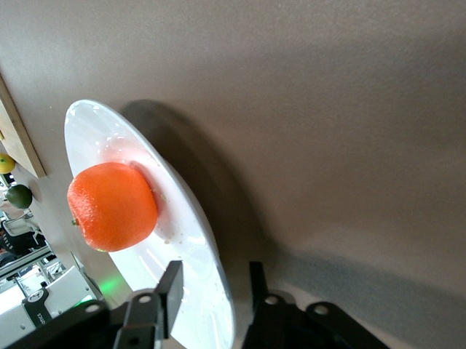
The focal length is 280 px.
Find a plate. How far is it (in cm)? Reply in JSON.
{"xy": [99, 136], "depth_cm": 22.7}
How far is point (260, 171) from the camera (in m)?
0.146
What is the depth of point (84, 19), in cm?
21.2
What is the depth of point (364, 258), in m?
0.122
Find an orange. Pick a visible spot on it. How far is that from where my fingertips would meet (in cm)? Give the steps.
Where the fingertips would meet: at (216, 278), depth ≈ 16.4 cm
Orange: at (111, 198), depth ≈ 19.6 cm
Forward = object depth - fingertip depth = 19.6 - 16.4 = 3.2 cm
Right of the fingertips ≈ -7.6 cm
Down from the fingertips ≈ -4.4 cm
Straight-line distance = √(forward² + right² + down²) = √(3.2² + (-7.6)² + (-4.4)²) = 9.3 cm
